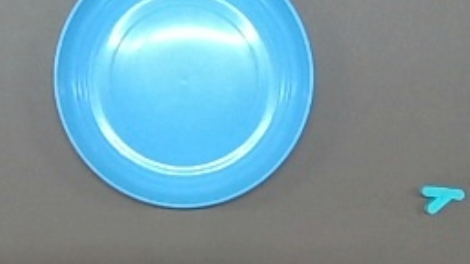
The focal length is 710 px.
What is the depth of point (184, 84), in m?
0.56
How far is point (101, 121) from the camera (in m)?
0.55
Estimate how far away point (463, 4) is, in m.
0.56
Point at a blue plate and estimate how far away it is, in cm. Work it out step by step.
Location: (184, 60)
Endpoints: (55, 77), (312, 77)
Apparent span = 312 − 55 = 257 px
Real span ≈ 19.6 cm
Distance from the camera = focal length × real span ÷ apparent span = 710 × 19.6 ÷ 257 = 54.1 cm
